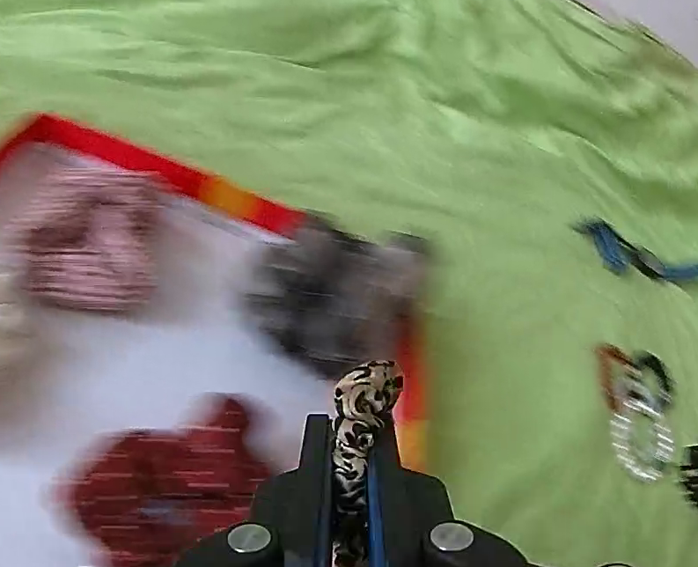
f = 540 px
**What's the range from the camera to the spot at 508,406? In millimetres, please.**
320 millimetres

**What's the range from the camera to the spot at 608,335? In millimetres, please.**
415 millimetres

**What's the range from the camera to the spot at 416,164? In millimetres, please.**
466 millimetres

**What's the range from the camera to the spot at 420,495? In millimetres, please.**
90 millimetres

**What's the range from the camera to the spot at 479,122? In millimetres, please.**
553 millimetres

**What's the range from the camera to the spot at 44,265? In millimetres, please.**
230 millimetres

